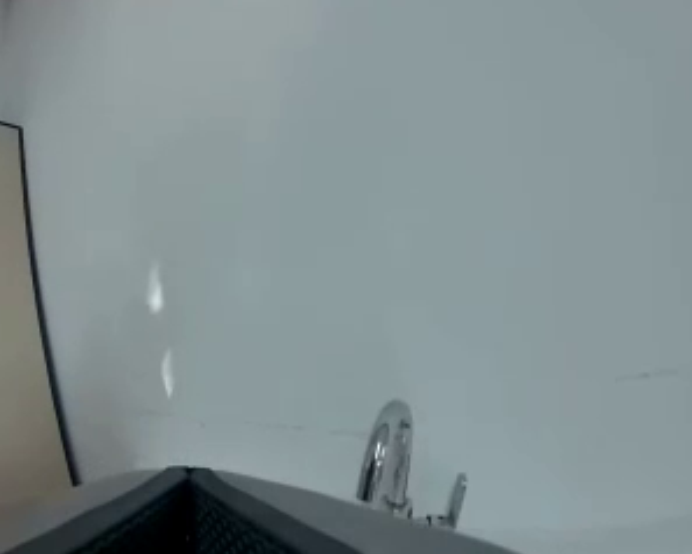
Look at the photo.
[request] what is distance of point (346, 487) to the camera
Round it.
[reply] 0.51 m
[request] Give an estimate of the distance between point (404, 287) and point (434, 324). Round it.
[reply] 0.06 m
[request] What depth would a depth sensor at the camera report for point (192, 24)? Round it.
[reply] 0.61 m
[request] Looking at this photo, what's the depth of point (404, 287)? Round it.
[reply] 0.51 m
